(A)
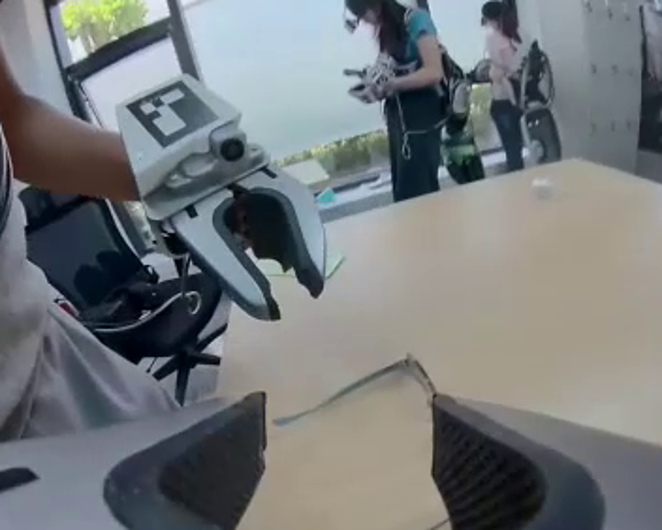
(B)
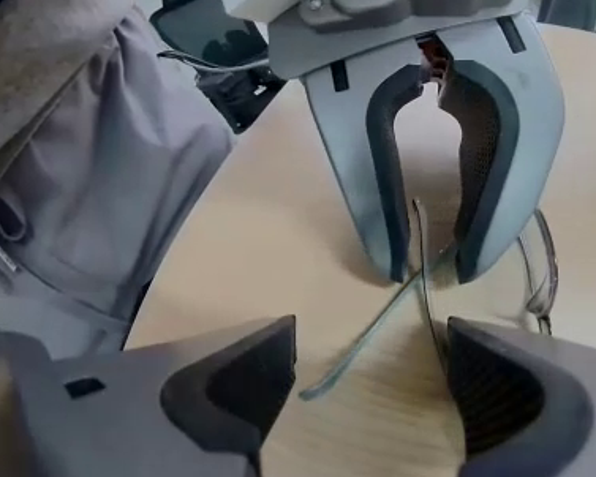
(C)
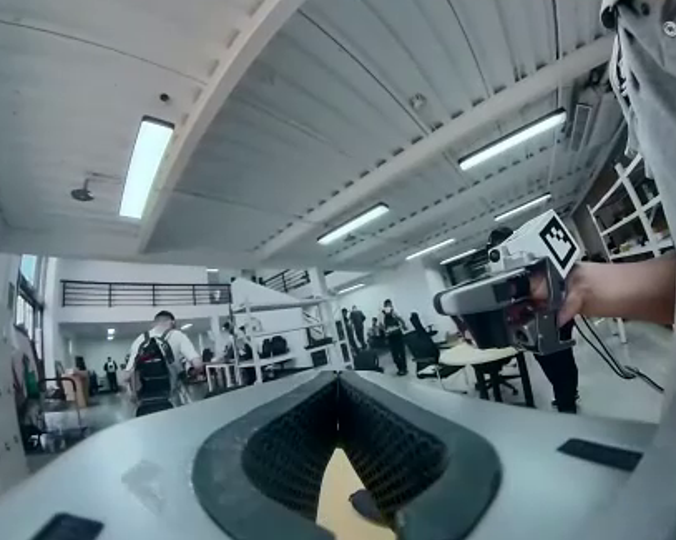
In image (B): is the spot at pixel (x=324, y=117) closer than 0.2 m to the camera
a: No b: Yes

b

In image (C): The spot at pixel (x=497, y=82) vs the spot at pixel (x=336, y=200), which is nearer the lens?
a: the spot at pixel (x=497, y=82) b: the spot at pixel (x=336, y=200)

a

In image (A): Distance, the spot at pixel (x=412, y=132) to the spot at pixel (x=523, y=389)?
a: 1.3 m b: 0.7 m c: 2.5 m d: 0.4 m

a

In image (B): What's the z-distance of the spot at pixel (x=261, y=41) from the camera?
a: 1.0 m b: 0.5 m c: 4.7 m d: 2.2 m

a

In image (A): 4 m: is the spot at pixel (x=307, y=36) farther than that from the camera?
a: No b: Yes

a

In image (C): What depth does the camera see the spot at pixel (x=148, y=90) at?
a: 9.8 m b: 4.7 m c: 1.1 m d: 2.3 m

c

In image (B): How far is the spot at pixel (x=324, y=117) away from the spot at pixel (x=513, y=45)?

0.1 m

